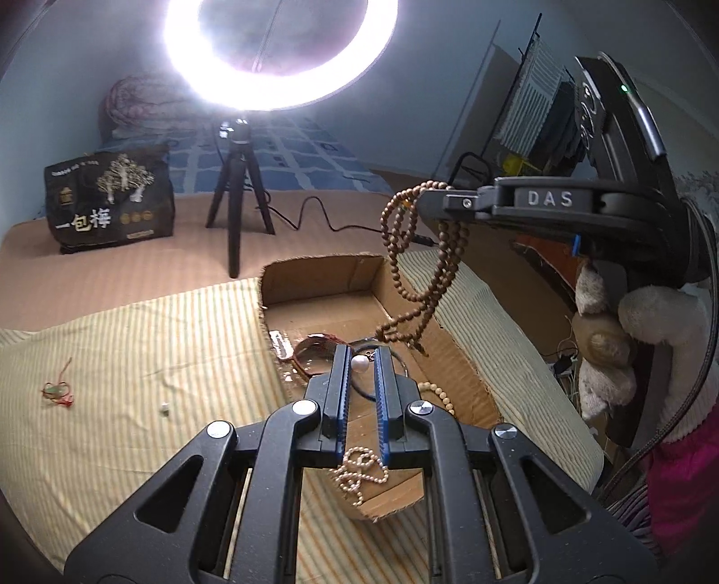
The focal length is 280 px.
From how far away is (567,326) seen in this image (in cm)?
110.8

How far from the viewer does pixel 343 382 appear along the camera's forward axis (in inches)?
3.64

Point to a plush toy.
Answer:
[629,333]

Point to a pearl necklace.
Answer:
(360, 472)

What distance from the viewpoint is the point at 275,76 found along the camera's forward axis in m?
0.231

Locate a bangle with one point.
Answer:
(315, 348)

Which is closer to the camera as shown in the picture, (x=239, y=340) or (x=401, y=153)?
(x=239, y=340)

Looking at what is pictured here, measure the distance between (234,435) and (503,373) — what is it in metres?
0.380

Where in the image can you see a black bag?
(110, 202)

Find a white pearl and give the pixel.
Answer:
(361, 364)

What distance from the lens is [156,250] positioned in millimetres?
326

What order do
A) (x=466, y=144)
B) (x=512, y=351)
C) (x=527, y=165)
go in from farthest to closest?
(x=466, y=144) > (x=527, y=165) > (x=512, y=351)

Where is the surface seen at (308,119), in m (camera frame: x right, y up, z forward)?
(-0.274, 0.874, 1.276)

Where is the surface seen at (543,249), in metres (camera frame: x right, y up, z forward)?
(1.081, 0.200, 1.365)

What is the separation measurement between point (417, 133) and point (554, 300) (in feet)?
4.680

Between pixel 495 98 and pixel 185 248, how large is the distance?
2.387 metres

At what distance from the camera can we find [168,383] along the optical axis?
208 millimetres

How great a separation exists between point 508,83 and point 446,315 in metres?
2.342

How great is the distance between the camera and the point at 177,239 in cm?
35.9

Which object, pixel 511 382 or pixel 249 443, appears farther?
pixel 511 382

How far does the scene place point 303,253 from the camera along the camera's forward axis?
0.419 metres

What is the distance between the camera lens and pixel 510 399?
0.310m

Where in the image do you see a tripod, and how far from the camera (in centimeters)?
(238,198), 31.4 centimeters
